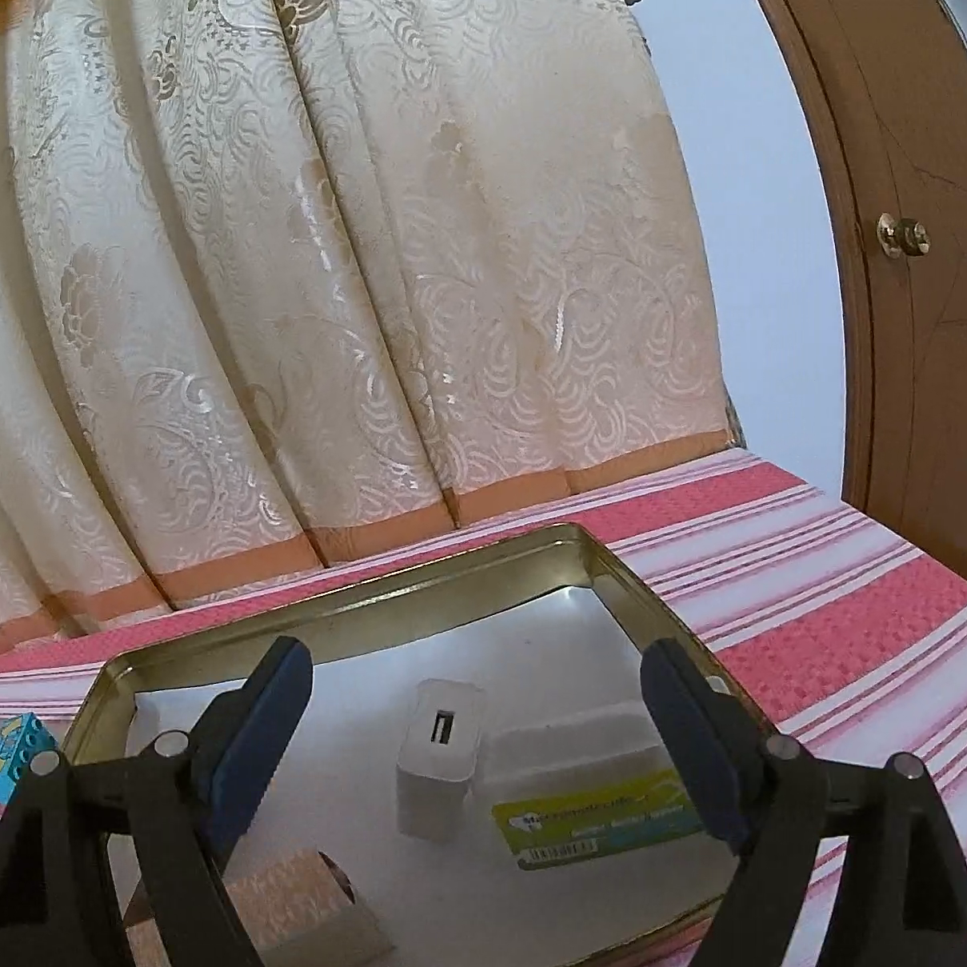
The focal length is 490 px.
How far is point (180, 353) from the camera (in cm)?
28.4
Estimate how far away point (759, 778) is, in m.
0.06
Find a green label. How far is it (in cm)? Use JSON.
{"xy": [649, 809], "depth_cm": 11.7}
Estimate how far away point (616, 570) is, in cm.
21.7
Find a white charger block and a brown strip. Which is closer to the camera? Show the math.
White charger block: at (444, 733), depth ~ 13.4 cm
Brown strip: at (337, 541), depth ~ 38.2 cm
Comparison: 13.4 < 38.2
Answer: white charger block
